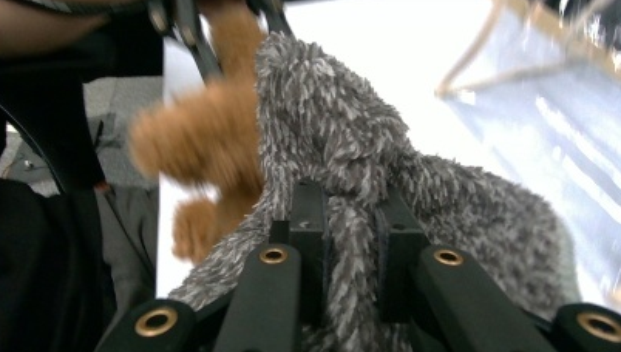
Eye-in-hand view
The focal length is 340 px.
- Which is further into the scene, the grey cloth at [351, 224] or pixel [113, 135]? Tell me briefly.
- Pixel [113, 135] is the farther one.
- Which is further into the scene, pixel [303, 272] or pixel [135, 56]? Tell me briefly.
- Pixel [135, 56] is the farther one.
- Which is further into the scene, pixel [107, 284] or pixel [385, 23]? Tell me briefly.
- Pixel [385, 23] is the farther one.
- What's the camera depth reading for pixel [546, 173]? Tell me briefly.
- Pixel [546, 173] sits about 29.7 cm away.
